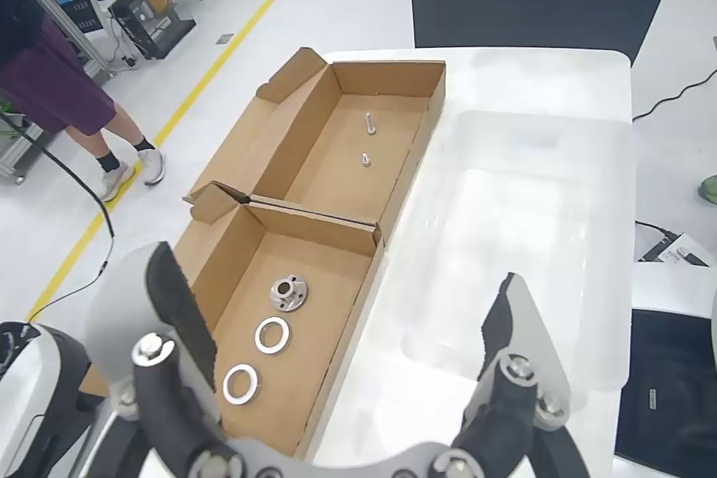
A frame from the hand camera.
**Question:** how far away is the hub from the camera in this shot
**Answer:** Somewhere near 46.3cm.

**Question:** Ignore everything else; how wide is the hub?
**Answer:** My estimate is 5.6cm.

